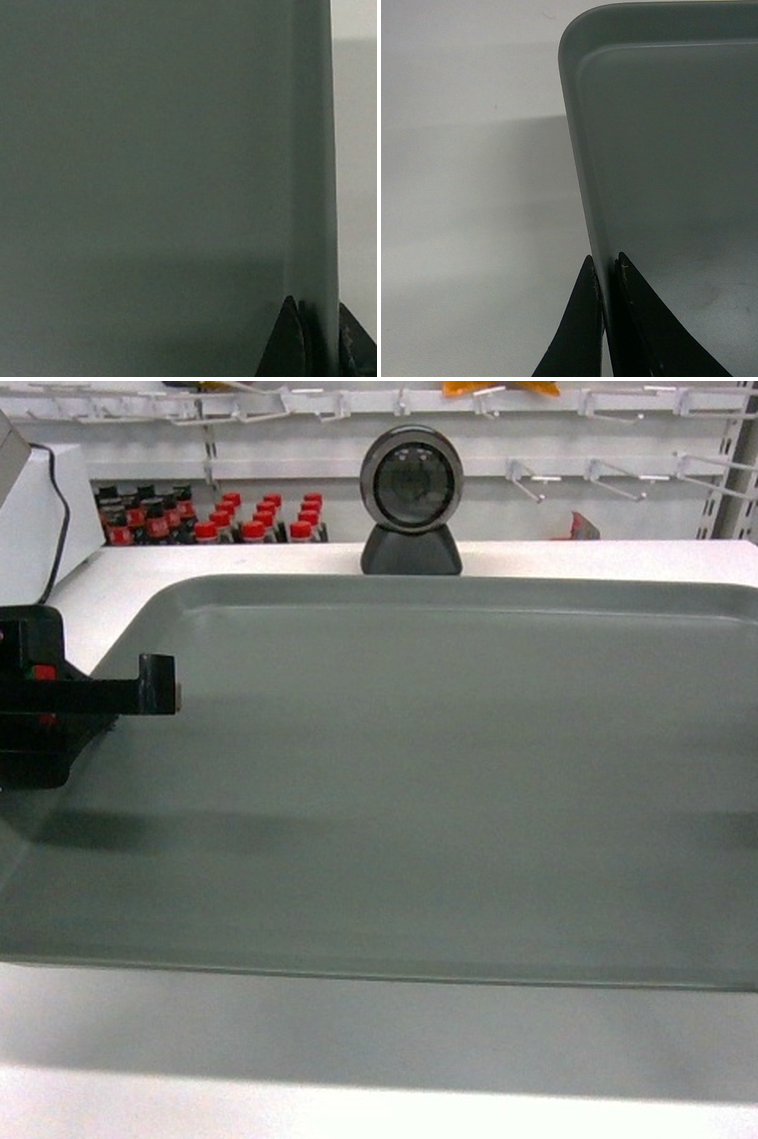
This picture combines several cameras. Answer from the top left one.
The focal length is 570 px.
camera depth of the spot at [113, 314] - 113 mm.
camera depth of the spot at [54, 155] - 133 mm.
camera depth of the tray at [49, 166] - 132 mm.
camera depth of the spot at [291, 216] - 114 mm.
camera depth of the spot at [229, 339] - 105 mm.
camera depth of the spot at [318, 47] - 116 mm.
